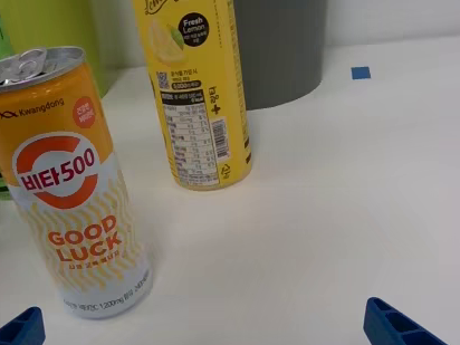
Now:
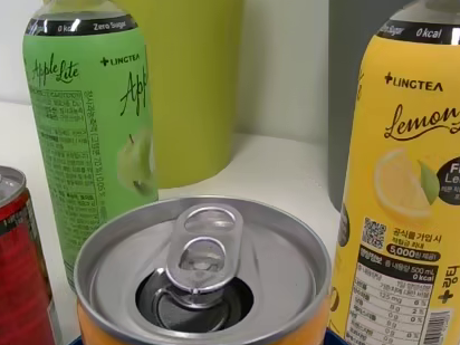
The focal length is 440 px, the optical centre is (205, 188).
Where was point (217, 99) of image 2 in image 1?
[79, 38]
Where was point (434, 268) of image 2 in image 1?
[201, 91]
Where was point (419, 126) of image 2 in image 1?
[158, 2]
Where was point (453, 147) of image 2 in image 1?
[180, 10]
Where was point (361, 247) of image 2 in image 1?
[160, 93]
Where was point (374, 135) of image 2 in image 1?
[141, 15]
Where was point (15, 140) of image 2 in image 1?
out of view
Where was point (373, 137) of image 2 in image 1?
[141, 17]
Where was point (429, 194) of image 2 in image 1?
[179, 43]
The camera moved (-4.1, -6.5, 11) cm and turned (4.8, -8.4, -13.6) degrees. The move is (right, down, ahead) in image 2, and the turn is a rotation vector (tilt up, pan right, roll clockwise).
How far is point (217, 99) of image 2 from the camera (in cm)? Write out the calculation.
In image 1: (79, 38)
Lens distortion: small
With the camera's turn undone = (79, 38) rotated by (-4.8, 8.4, 13.6) degrees = (180, 64)
Parallax in x = 180 - 217 = -37 px
Pixels from centre = 180 - 205 = -25 px
Depth = (focal length * move right - pixels from centre * move ahead) / parallax = (440 * (-4.1) - (-25) * 11) / (-37) = (-1804 - (-275)) / (-37) = -1529 / (-37) = 41.3 cm
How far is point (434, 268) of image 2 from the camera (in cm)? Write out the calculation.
In image 1: (201, 91)
Lens distortion: small
With the camera's turn undone = (201, 91) rotated by (-4.8, 8.4, 13.6) degrees = (284, 137)
Parallax in x = 284 - 434 = -150 px
Pixels from centre = 284 - 205 = 79 px
Depth = (focal length * move right - pixels from centre * move ahead) / parallax = (440 * (-4.1) - 79 * 11) / (-150) = (-1804 - 869) / (-150) = -2673 / (-150) = 17.8 cm
